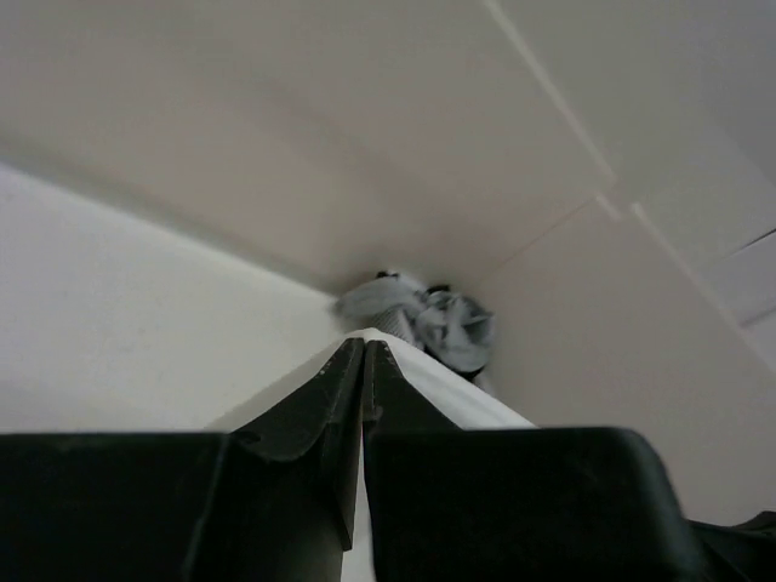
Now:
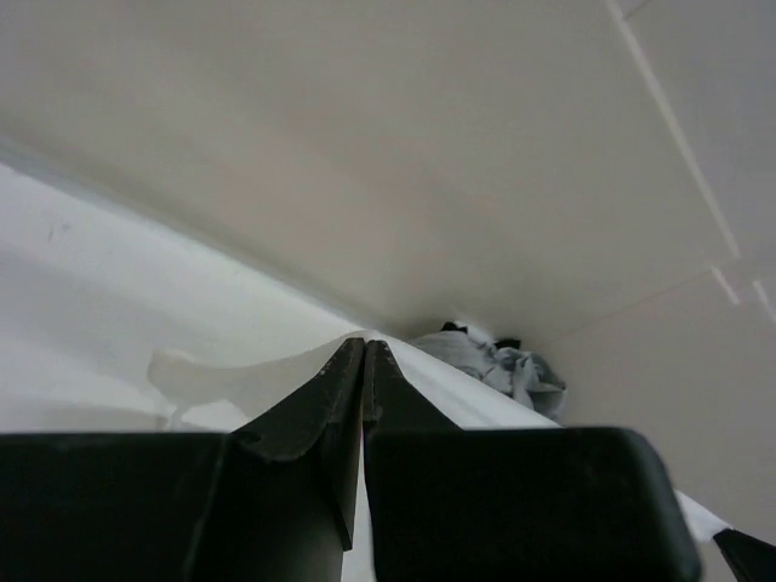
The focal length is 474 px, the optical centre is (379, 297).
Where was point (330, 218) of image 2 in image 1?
[256, 176]
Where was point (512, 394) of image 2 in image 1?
[446, 327]
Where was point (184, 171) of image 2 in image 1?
[114, 140]
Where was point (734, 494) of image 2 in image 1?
[638, 372]
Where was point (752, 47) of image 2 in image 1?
out of view
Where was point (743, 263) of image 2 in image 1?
[620, 186]
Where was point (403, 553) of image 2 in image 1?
on the gripper
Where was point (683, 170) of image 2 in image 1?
[551, 101]
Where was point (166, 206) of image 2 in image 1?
[100, 178]
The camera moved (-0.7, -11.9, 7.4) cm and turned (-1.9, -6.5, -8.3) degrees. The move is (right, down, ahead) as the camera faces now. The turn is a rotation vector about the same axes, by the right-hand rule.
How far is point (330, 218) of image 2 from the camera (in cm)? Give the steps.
In image 1: (256, 176)
Lens distortion: small
Without the rotation = (256, 176) rotated by (1.9, 6.5, 8.3) degrees = (330, 149)
Parallax in y = 149 − 218 = -69 px
Pixels from centre = 149 − 297 = -148 px
Depth = (focal length × move down − pixels from centre × move ahead) ÷ parallax = (474 × (-11.9) − (-148) × 7.4) ÷ (-69) = (-5640.6 − (-1095.2)) ÷ (-69) = -4545.4 ÷ (-69) = 65.9 cm
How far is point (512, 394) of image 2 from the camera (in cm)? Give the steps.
In image 1: (446, 327)
Lens distortion: small
Without the rotation = (446, 327) rotated by (1.9, 6.5, 8.3) degrees = (498, 325)
Parallax in y = 325 − 394 = -69 px
Pixels from centre = 325 − 297 = 28 px
Depth = (focal length × move down − pixels from centre × move ahead) ÷ parallax = (474 × (-11.9) − 28 × 7.4) ÷ (-69) = (-5640.6 − 207.2) ÷ (-69) = -5847.8 ÷ (-69) = 84.8 cm
